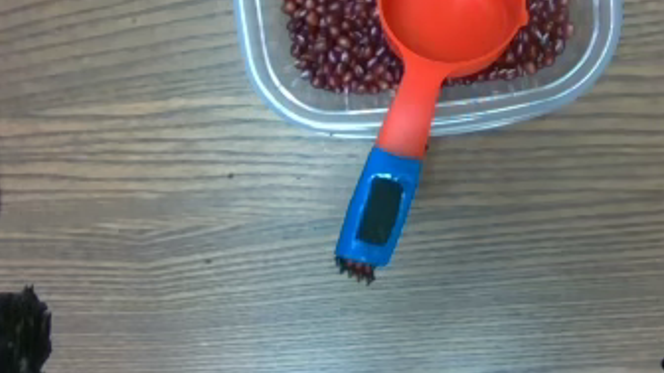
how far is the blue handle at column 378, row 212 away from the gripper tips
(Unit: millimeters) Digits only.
161
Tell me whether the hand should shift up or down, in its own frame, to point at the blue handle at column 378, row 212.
down
